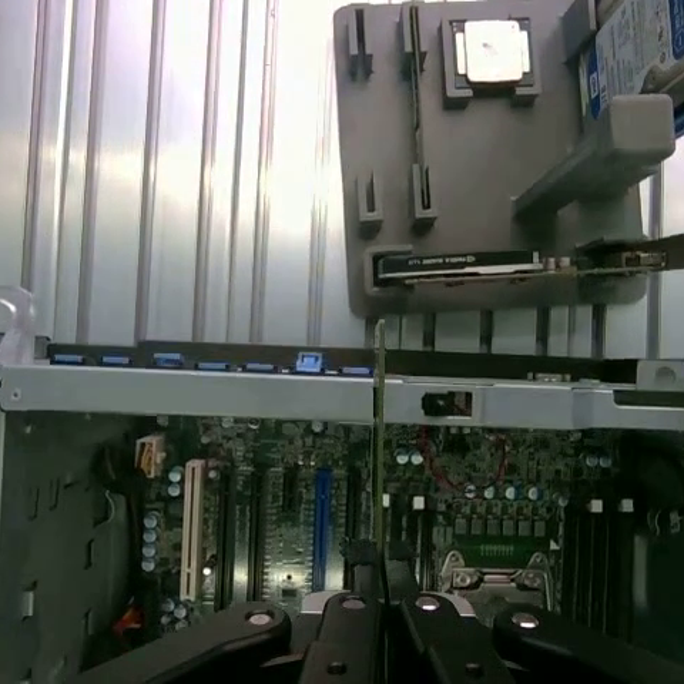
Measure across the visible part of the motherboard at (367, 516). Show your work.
Real size ≈ 30.5 cm
Opposite edges: (142, 527), (618, 504)
Size in pixels = √((618 − 142)² + (527 − 504)²) = 477 px
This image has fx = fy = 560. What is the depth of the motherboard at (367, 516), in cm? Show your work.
Depth = focal length × real size / size in pixels = 560 × 30.5 / 477 = 35.8 cm
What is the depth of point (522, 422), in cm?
21.9
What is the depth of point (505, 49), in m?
0.377
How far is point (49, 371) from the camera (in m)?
0.215
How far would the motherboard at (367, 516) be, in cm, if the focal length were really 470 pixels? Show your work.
Depth = focal length × real size / size in pixels = 470 × 30.5 / 477 = 30.1 cm
